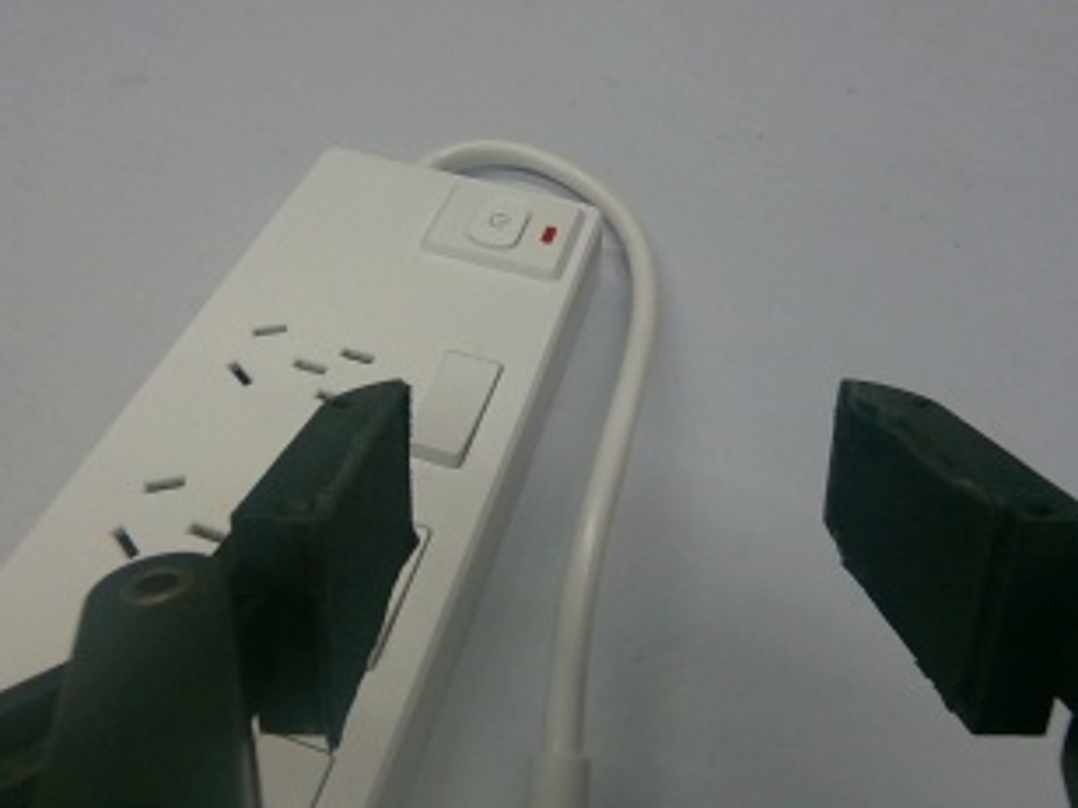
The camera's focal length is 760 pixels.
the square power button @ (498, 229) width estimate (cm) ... 3.6
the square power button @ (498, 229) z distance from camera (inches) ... 8.0
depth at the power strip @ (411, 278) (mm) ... 195
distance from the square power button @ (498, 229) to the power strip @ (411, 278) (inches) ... 1.1
